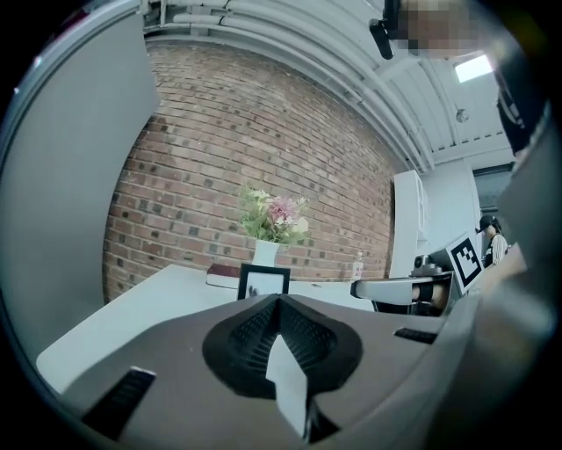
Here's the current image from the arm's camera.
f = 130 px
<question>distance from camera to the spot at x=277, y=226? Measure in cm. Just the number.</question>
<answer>25.7</answer>
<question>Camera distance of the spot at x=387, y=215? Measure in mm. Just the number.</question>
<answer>1205</answer>
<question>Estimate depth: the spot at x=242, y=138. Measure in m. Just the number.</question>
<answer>0.644</answer>
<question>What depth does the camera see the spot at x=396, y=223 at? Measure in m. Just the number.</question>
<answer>1.145</answer>
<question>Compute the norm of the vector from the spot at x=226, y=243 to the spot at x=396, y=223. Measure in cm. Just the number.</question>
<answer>157.9</answer>
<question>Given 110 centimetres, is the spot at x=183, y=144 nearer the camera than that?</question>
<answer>Yes.</answer>
